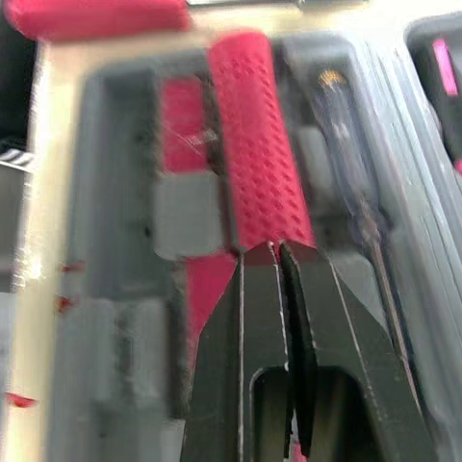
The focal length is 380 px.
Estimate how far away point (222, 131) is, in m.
0.136
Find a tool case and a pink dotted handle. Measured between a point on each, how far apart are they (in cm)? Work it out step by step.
Tool case: at (157, 228), depth ≈ 12.6 cm
Pink dotted handle: at (269, 201), depth ≈ 11.7 cm
Difference across the image ≈ 3.7 cm
Depth difference = 12.6 - 11.7 = 0.9 cm
Distance = sqrt(difference across the image^2 + depth difference^2) = sqrt(3.7^2 + 0.9^2) = 3.8 cm
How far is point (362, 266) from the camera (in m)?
0.118
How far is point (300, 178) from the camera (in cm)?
13.3
